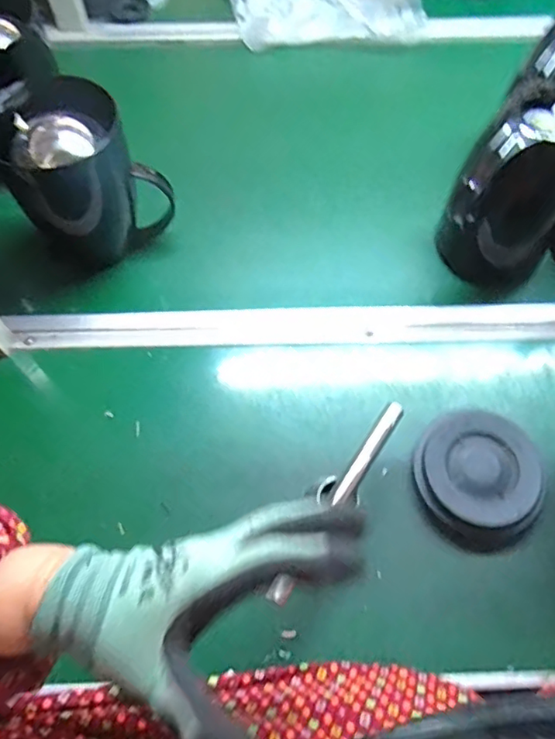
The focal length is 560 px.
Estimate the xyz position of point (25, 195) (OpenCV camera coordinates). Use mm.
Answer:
(-274, -189, 610)

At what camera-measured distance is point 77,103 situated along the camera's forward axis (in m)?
0.584

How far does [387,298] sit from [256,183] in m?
0.224

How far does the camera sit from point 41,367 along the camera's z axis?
626 mm

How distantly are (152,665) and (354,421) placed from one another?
1.132ft

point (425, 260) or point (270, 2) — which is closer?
point (425, 260)

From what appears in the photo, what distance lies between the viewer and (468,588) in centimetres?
50.9

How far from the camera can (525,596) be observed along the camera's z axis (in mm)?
500

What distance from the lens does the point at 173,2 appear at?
1122mm

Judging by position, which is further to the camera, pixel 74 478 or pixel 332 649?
pixel 74 478

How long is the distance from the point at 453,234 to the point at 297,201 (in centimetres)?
20.1

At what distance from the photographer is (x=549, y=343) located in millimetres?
626

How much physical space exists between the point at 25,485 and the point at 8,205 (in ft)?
1.231

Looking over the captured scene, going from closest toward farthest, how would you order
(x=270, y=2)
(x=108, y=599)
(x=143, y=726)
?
(x=108, y=599)
(x=143, y=726)
(x=270, y=2)

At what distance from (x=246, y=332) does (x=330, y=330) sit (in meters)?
0.095

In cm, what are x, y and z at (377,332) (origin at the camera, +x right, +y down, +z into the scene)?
(11.3, -4.2, 63.4)

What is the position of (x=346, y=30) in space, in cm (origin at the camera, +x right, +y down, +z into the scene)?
(10.6, -51.9, 84.1)

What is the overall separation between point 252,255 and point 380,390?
0.234 metres

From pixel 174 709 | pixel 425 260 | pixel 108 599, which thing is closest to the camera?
pixel 174 709

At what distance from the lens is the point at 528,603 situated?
0.498m

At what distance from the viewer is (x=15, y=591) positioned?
31.2 cm

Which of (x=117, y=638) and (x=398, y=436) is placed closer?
(x=117, y=638)

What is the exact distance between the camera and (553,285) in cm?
66.5
